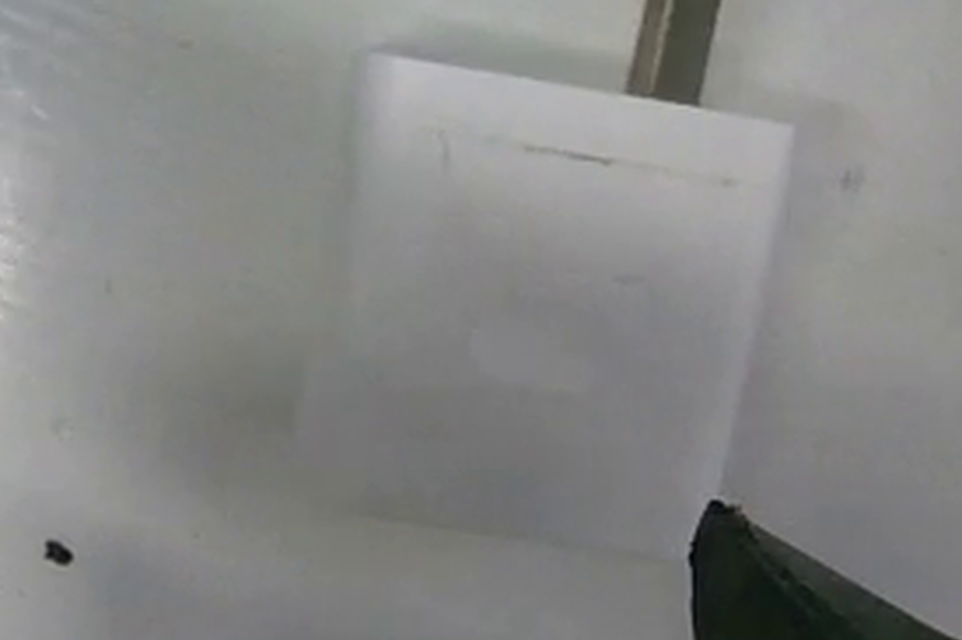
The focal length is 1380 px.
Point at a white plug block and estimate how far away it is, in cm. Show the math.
Location: (533, 365)
Opposite edges: (500, 533), (580, 89)
Apparent span = √((580 - 500)² + (533 - 89)²) = 451 px
Actual span ≈ 5.5 cm
Depth = focal length · actual span / apparent span = 1380 · 5.5 / 451 = 16.8 cm
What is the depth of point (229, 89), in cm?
18.7
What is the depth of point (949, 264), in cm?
19.4
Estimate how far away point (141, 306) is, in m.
0.194
